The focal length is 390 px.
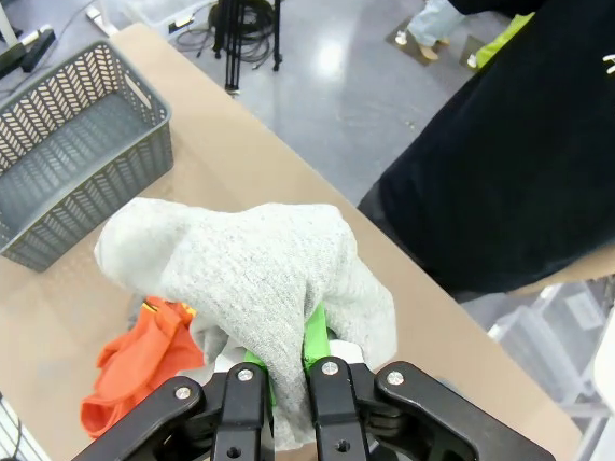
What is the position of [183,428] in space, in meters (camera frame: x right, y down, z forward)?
(-0.032, 0.050, 0.088)

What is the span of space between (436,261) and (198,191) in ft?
1.331

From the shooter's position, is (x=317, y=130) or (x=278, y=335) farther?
(x=317, y=130)

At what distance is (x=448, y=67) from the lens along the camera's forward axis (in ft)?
6.658

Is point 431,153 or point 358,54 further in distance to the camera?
point 358,54

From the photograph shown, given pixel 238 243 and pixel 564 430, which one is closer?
pixel 238 243

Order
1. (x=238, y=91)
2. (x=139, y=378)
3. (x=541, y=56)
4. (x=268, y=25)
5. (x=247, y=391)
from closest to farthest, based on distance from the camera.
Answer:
(x=247, y=391)
(x=541, y=56)
(x=139, y=378)
(x=238, y=91)
(x=268, y=25)

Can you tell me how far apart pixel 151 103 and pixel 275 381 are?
496 millimetres

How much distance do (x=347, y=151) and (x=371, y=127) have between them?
191 mm

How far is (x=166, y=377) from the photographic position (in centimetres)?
41.2

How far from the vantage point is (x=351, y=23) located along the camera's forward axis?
6.631 ft

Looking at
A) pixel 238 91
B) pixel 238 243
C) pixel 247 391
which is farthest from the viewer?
pixel 238 91

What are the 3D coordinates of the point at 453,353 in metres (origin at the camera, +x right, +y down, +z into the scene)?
(0.220, 0.185, 0.543)

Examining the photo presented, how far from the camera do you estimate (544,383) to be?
1.395m

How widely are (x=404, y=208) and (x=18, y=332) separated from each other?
2.131 ft

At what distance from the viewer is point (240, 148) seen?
60.8 centimetres

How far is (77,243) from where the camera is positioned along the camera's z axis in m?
0.510

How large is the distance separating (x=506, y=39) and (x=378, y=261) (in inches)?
77.02

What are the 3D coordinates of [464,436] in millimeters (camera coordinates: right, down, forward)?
(34, 45, 72)

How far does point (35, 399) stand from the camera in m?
0.421

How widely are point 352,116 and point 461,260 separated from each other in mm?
1310

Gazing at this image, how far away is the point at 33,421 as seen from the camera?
40.9 cm

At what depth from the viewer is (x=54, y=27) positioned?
5.611ft
